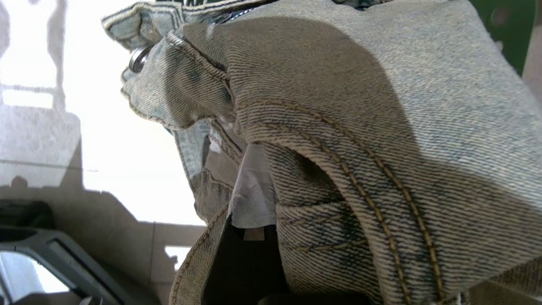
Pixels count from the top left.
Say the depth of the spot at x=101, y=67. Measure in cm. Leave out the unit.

55.8

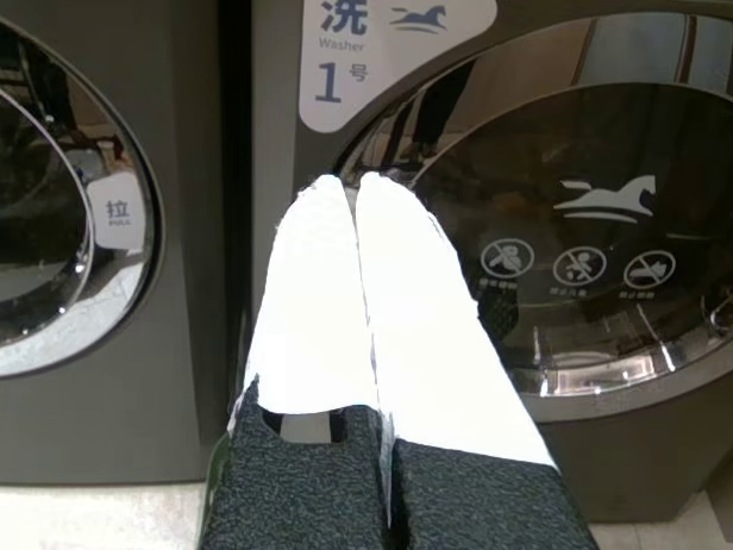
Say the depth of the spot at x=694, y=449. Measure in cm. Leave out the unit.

110.9

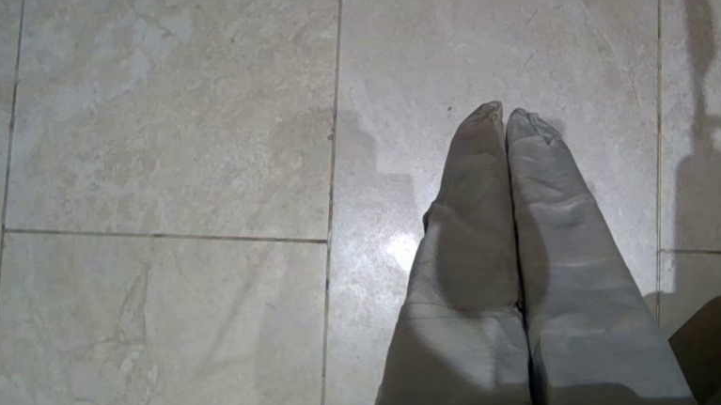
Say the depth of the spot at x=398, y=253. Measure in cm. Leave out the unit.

63.7

